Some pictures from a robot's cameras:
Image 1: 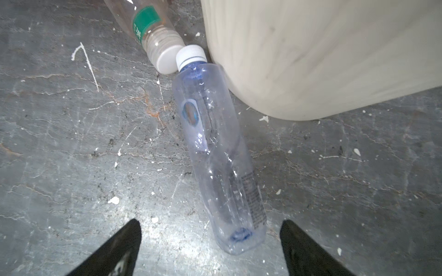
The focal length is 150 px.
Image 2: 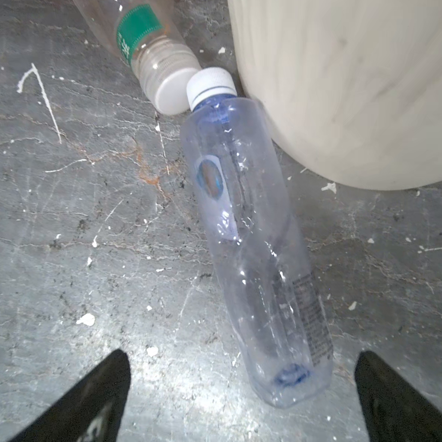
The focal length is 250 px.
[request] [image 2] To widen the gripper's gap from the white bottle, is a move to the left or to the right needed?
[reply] right
